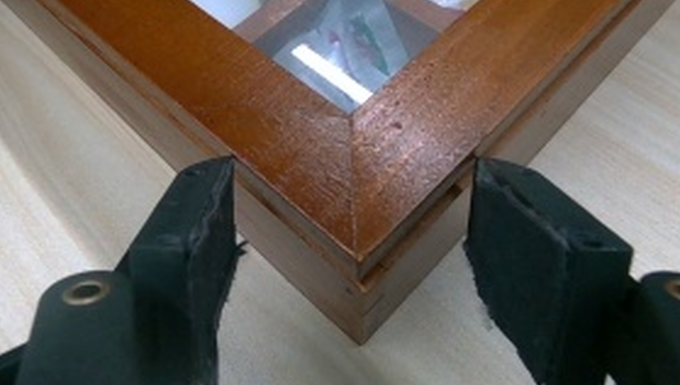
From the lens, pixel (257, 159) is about 9 cm away.
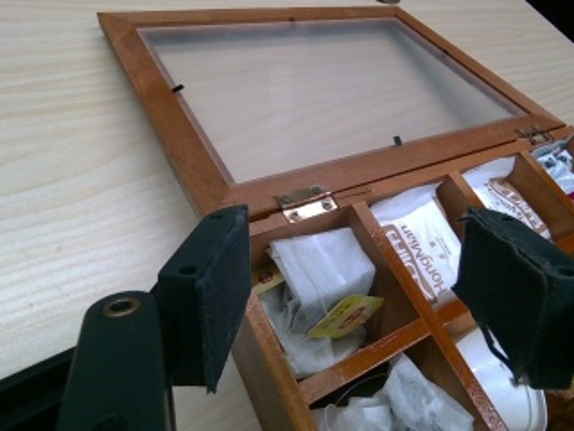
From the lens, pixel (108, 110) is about 23 cm away.
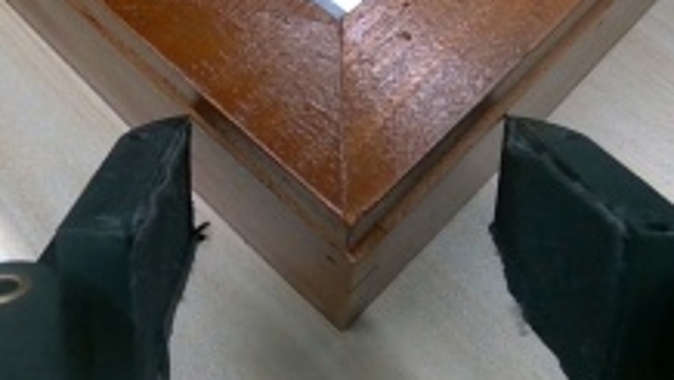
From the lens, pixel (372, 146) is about 9 cm away.
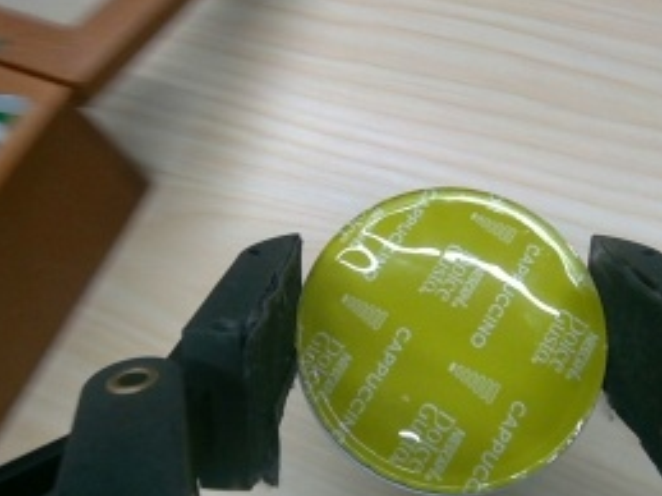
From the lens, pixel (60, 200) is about 16 cm away.
